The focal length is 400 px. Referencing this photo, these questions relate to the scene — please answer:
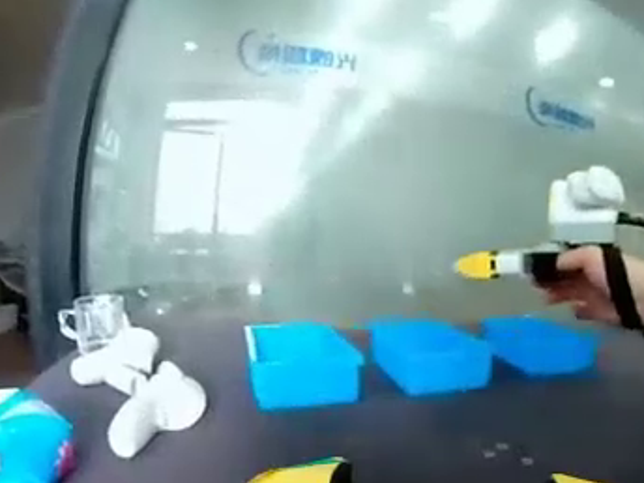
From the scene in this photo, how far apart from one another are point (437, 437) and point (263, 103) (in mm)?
639

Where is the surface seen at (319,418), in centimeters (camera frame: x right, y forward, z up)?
(-1.0, 36.3, -17.0)

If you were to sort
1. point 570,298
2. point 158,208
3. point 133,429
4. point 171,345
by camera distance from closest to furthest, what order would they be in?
point 133,429
point 570,298
point 171,345
point 158,208

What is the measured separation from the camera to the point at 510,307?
2.719 feet

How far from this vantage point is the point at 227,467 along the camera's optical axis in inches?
10.66

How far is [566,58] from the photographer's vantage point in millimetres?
830

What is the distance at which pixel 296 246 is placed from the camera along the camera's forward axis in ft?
2.460

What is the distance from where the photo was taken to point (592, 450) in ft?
0.817

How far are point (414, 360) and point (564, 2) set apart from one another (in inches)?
42.00

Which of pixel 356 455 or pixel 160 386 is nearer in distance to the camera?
pixel 356 455

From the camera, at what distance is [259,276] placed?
0.740 meters

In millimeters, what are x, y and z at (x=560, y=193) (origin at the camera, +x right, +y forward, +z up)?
(223, 329, 52)

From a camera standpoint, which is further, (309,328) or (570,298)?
(309,328)

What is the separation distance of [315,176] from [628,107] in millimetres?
936

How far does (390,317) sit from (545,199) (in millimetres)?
468

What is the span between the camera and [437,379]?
0.414m

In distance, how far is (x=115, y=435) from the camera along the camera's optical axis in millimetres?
261
